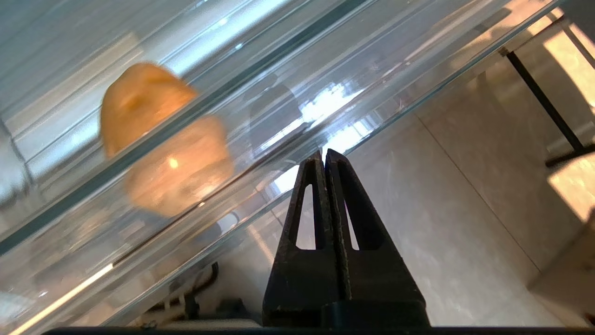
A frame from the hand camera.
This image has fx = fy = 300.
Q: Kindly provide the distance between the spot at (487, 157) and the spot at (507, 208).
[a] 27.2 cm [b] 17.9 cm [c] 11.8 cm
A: [b] 17.9 cm
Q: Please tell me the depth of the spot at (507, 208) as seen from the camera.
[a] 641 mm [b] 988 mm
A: [b] 988 mm
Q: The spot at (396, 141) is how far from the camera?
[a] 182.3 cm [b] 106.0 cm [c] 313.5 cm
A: [b] 106.0 cm
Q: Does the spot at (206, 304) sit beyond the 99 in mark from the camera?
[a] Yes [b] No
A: [b] No
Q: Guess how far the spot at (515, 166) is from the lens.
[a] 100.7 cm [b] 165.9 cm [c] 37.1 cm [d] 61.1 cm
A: [a] 100.7 cm
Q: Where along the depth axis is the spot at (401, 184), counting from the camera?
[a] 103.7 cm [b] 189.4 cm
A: [a] 103.7 cm
